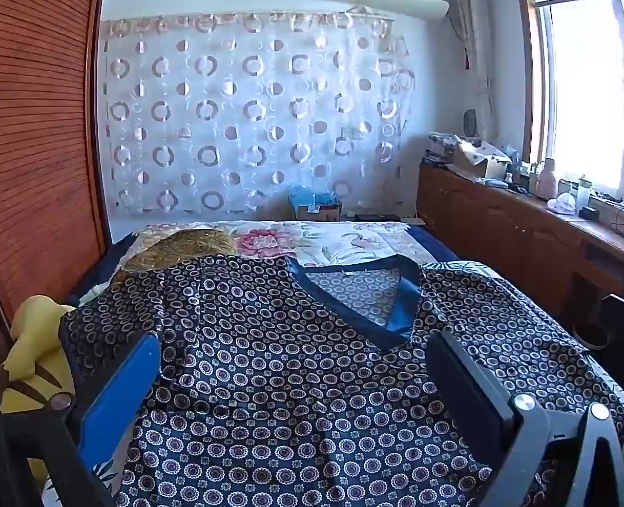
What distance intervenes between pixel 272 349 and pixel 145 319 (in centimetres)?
14.8

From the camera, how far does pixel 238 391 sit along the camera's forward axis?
291mm

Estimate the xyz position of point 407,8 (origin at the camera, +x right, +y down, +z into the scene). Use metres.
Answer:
(0.728, -1.761, 1.719)

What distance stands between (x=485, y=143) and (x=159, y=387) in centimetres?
231.4

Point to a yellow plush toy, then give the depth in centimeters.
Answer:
(33, 354), 34.9 centimeters

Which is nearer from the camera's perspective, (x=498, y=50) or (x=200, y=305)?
(x=200, y=305)

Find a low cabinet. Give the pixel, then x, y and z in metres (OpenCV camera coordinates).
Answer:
(529, 220), at (1.117, -0.158, 1.338)

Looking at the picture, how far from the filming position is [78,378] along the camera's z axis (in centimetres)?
25.1

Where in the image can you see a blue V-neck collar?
[381,297]

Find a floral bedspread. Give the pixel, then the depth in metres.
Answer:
(299, 241), 1.373 metres

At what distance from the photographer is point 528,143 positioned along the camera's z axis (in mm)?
1621

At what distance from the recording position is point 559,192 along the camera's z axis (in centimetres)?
132.4

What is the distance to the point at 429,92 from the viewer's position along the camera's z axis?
2081 mm

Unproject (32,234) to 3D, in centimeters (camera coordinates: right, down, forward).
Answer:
(-80.7, -5.2, 65.3)

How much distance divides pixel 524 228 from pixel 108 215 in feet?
8.798

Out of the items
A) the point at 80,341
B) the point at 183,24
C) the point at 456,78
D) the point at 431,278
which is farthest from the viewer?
the point at 456,78

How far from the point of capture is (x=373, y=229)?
1.585 m

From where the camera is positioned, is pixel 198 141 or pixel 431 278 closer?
pixel 431 278

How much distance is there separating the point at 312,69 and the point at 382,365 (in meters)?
2.068

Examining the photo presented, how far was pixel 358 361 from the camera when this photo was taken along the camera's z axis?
1.143 ft

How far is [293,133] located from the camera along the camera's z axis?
2.054 metres
